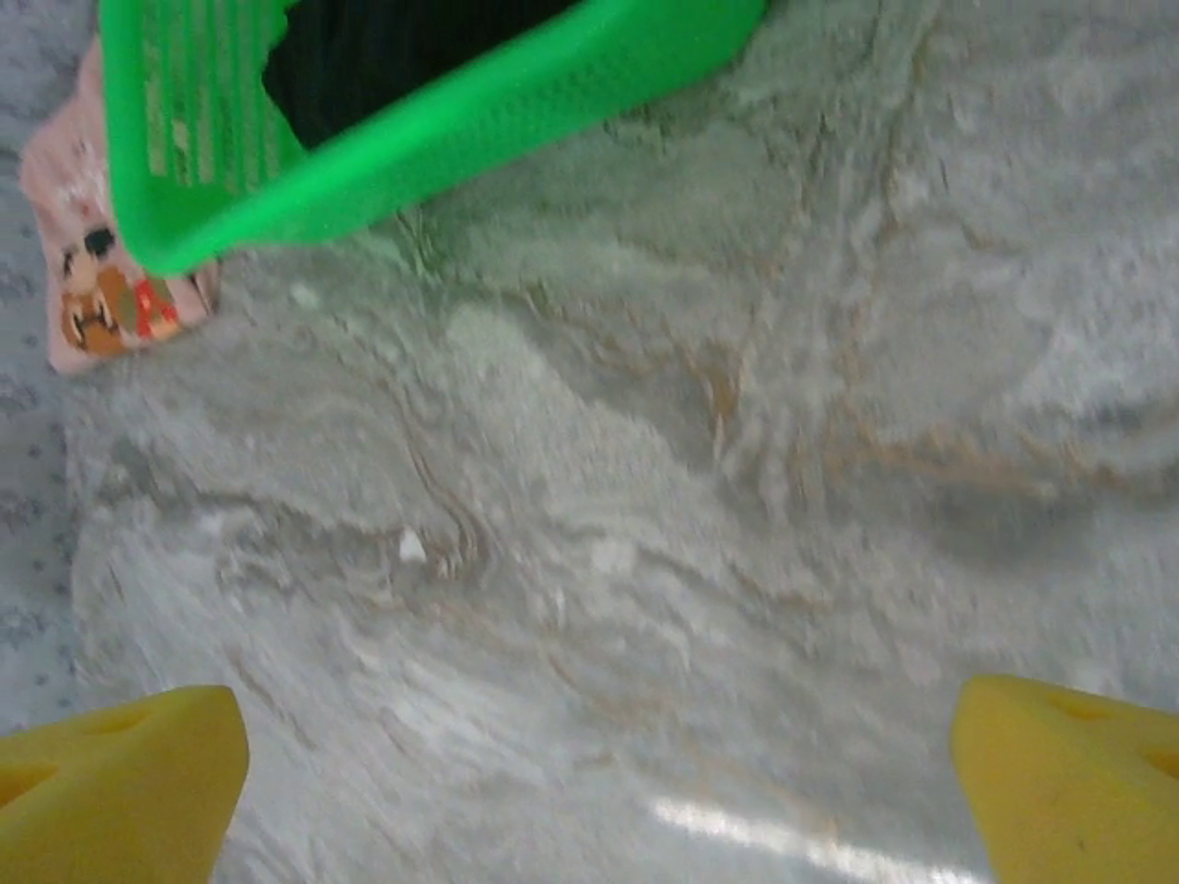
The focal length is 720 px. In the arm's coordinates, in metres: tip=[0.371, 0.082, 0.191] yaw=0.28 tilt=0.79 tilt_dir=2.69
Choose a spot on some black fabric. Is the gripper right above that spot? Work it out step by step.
Black fabric: pixel (350, 56)
Going straight down, the gripper lands at: (918, 569)
Gap right in the image ≈ -0.194 m
Gap up in the image ≈ 0.208 m
Image right, in the arm's axes = (cos(yaw), sin(yaw)) = (cos(0.28), sin(0.28)) = (0.961, 0.276)
Image up, in the arm's axes = (-sin(yaw), cos(yaw)) = (-0.276, 0.961)
Move = gap right × image right + gap up × image up = -0.194 × (0.961, 0.276) + 0.208 × (-0.276, 0.961) = (-0.244, 0.146) m
New position = tip + move = (0.371, 0.082) + (-0.244, 0.146) = (0.127, 0.228) m
Length of the move = √((-0.244)² + 0.146²) = 0.284 m
Lined up (within 0.02 m)? 0.284 ≥ 0.02, so no
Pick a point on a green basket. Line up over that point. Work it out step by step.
Green basket: pixel (214, 175)
Going straight down, the gripper lands at: (918, 569)
Gap right in the image ≈ -0.353 m
Gap up in the image ≈ 0.208 m
Image right, in the arm's axes = (cos(yaw), sin(yaw)) = (cos(0.28), sin(0.28)) = (0.961, 0.276)
Image up, in the arm's axes = (-sin(yaw), cos(yaw)) = (-0.276, 0.961)
Move = gap right × image right + gap up × image up = -0.353 × (0.961, 0.276) + 0.208 × (-0.276, 0.961) = (-0.397, 0.102) m
New position = tip + move = (0.371, 0.082) + (-0.397, 0.102) = (-0.026, 0.184) m
Length of the move = √((-0.397)² + 0.102²) = 0.410 m
Already lined up (within 0.02 m)? 0.410 ≥ 0.02, so no
